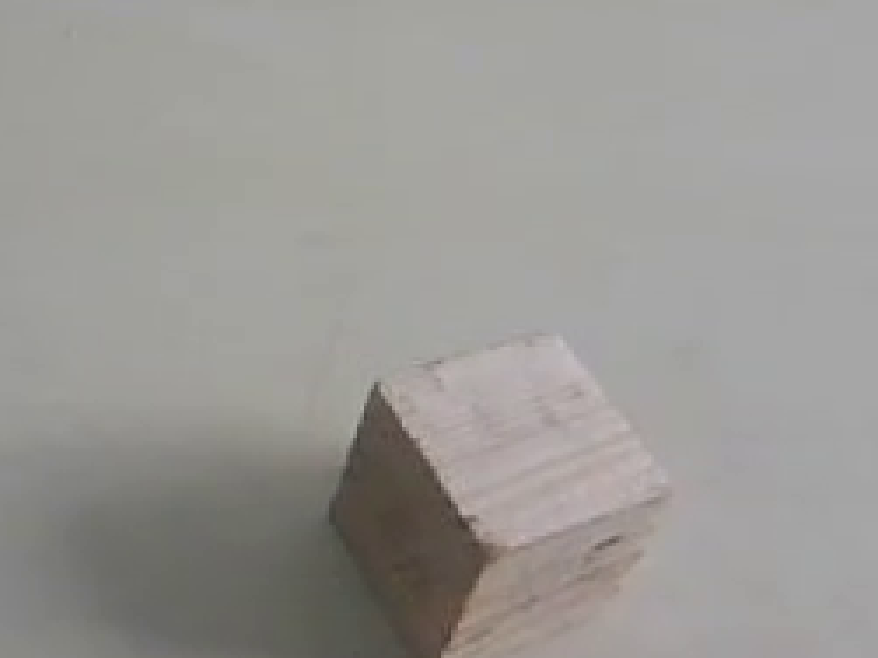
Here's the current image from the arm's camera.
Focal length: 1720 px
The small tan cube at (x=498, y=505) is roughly 66 mm across.
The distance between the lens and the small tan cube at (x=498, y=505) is 354 mm.
